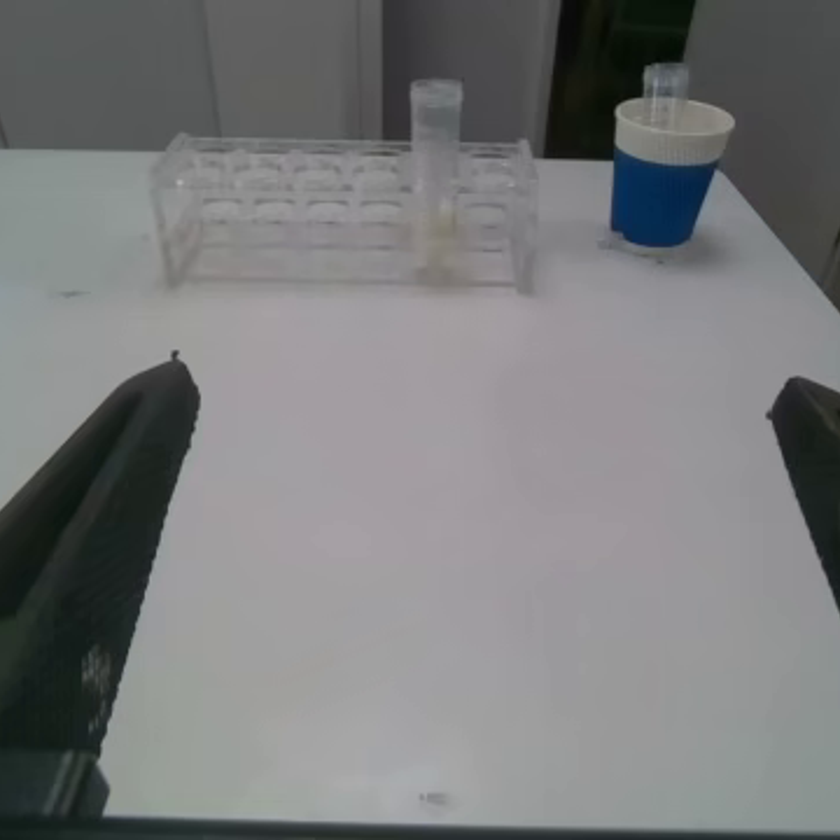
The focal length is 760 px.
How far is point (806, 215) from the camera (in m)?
1.575
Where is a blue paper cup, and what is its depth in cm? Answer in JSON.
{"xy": [668, 159], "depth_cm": 49.2}
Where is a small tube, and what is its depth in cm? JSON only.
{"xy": [668, 78], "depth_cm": 51.9}
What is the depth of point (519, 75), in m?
1.179
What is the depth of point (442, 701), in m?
0.271
